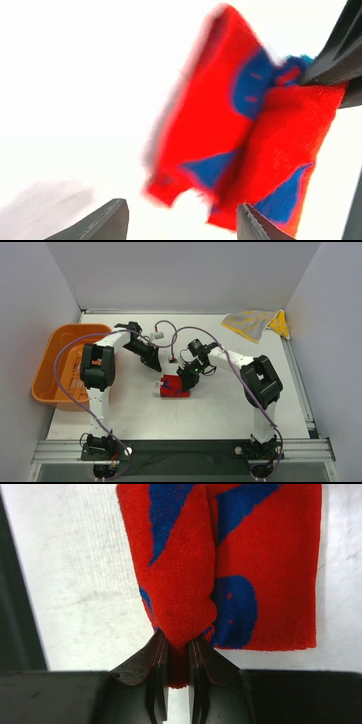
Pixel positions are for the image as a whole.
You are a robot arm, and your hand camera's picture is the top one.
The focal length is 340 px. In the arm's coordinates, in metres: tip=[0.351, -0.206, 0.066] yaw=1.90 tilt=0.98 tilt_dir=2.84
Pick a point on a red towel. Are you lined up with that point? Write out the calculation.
Red towel: at (238, 144)
Where the gripper would land if it went straight down: (124, 191)
Offset right in the picture ≈ 0.079 m
Offset up in the picture ≈ 0.023 m
Picture right, in the arm's axes = (cos(yaw), sin(yaw)) = (cos(1.90), sin(1.90)) = (-0.323, 0.946)
Picture up, in the arm's axes = (-sin(yaw), cos(yaw)) = (-0.946, -0.323)
Move = offset right × picture right + offset up × picture up = 0.079 × (-0.323, 0.946) + 0.023 × (-0.946, -0.323) = (-0.047, 0.067) m
New position = tip + move = (0.351, -0.206) + (-0.047, 0.067) = (0.304, -0.139) m
Length of the move = √((-0.047)² + 0.067²) = 0.082 m
Lined up (within 0.02 m)? 0.082 ≥ 0.02, so no
